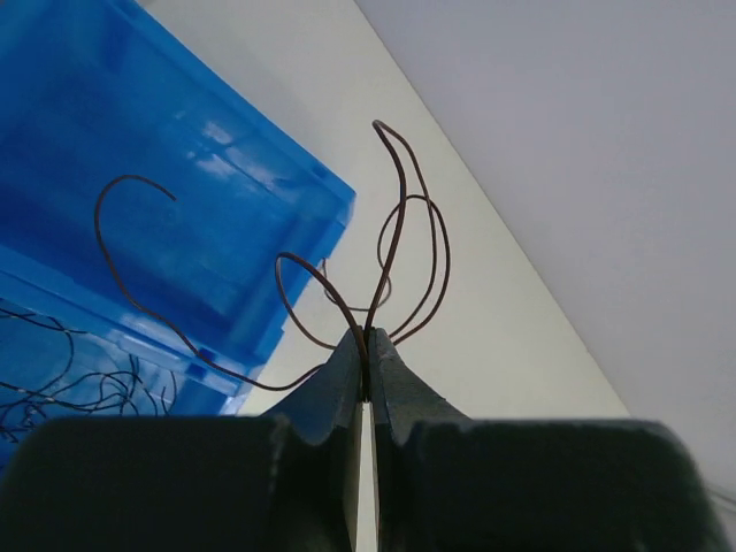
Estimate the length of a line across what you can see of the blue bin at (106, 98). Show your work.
True size ~ 15.9 cm
Edge pixels: (79, 326), (197, 59)
Size in pixels = sqrt((197 - 79)**2 + (326 - 59)**2) = 292 px
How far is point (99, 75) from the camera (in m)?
0.312
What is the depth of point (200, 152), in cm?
35.7
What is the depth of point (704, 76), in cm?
29.4
